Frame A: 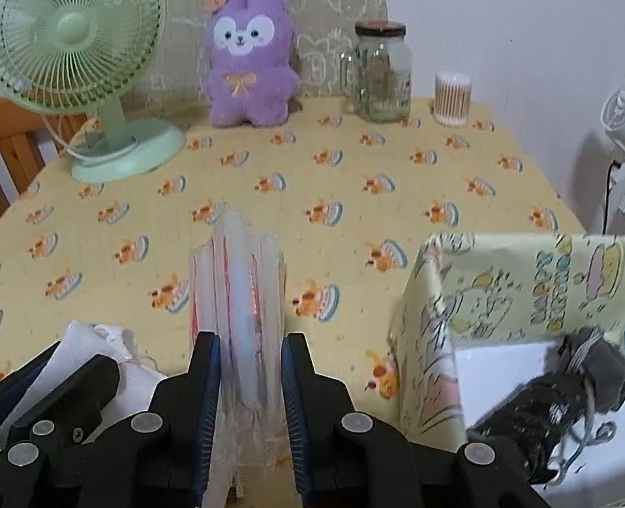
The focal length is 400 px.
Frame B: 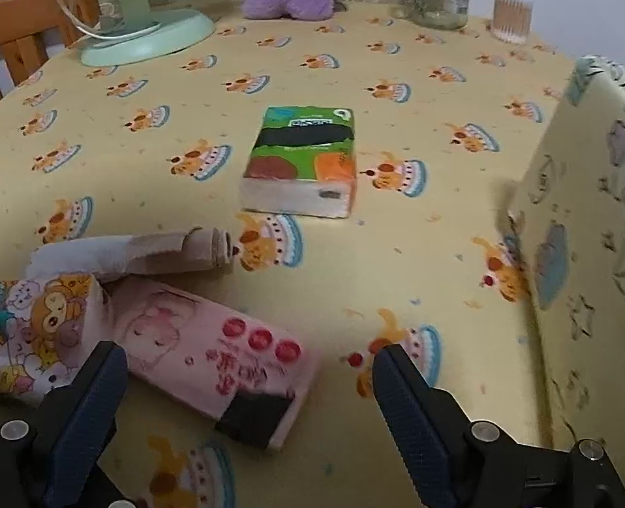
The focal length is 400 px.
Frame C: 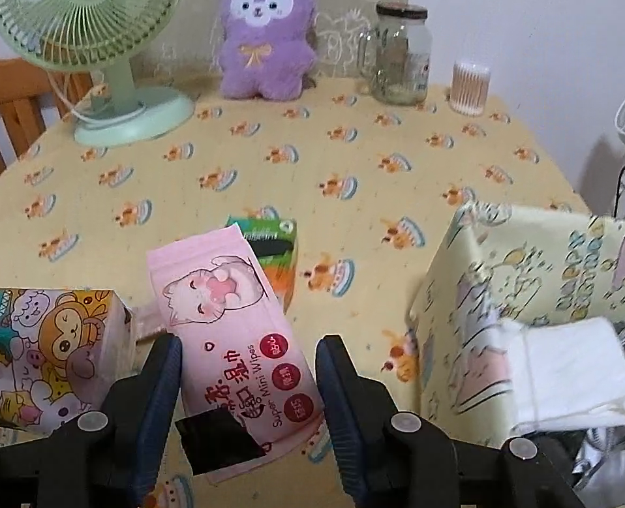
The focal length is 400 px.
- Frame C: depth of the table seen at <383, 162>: 41.2 cm
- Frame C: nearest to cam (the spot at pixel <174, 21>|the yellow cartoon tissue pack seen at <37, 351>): The yellow cartoon tissue pack seen at <37, 351>
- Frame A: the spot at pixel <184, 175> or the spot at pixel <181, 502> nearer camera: The spot at pixel <181, 502>
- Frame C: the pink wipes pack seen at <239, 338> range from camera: 12.2 cm
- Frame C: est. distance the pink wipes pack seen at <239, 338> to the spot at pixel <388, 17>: 49.4 cm
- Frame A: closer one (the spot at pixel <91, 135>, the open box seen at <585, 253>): The open box seen at <585, 253>
